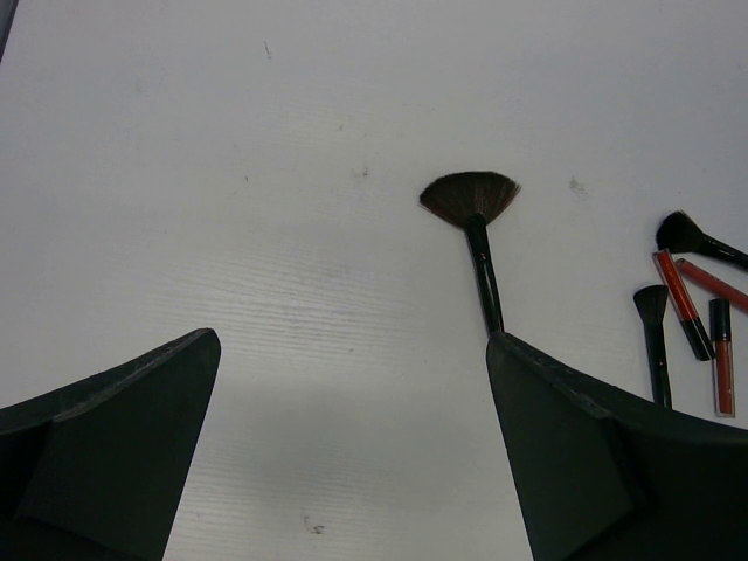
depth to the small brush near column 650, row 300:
38.7 centimetres
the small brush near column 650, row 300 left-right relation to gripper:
right
